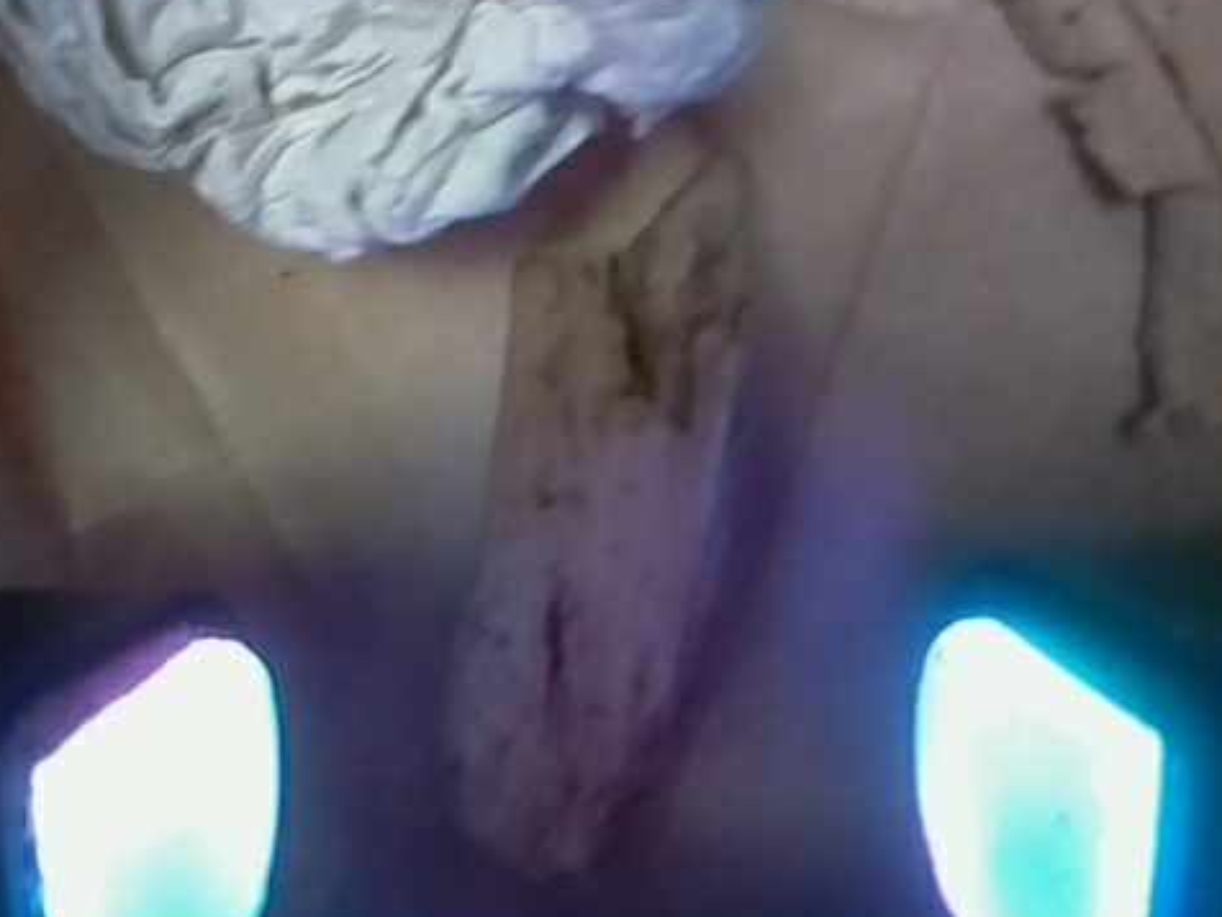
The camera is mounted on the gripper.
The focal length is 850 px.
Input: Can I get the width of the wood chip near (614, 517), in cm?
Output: 2.1 centimetres
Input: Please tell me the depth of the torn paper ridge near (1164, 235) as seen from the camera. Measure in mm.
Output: 69 millimetres
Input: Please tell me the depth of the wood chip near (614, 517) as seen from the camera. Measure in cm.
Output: 7.0 centimetres
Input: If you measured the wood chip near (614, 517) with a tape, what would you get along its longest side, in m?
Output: 0.064 metres
